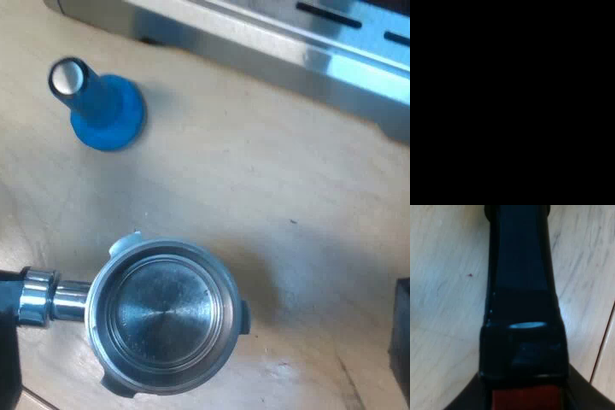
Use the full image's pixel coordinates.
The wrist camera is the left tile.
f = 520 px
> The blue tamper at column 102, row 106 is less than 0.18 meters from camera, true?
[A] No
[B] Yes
A
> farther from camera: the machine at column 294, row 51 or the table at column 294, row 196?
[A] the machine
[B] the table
B
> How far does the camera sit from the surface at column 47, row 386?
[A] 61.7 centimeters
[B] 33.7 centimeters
B
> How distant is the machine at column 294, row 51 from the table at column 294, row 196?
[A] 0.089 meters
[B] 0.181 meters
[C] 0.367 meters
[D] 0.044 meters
A
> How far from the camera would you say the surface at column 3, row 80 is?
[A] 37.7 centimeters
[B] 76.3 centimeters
A
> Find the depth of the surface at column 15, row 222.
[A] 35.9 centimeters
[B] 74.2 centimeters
A
